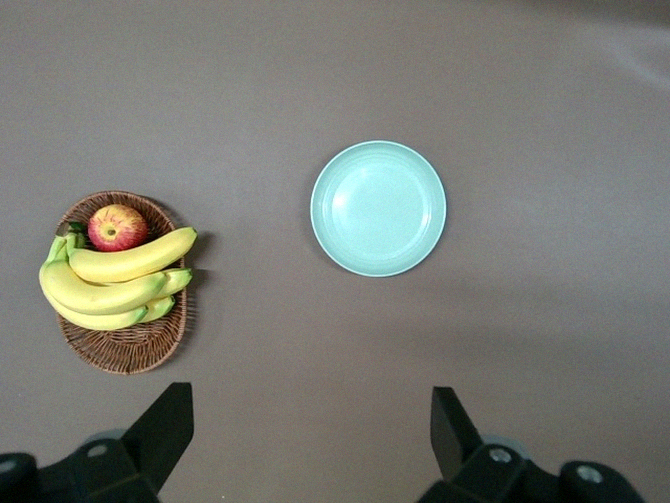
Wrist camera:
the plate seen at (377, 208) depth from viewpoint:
62 cm
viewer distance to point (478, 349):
63 cm
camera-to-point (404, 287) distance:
63 cm
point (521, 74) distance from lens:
60 cm
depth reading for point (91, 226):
56 cm
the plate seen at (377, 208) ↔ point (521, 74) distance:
29 cm
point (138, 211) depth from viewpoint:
60 cm
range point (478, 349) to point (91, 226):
60 cm
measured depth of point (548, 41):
59 cm
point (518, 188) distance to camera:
61 cm
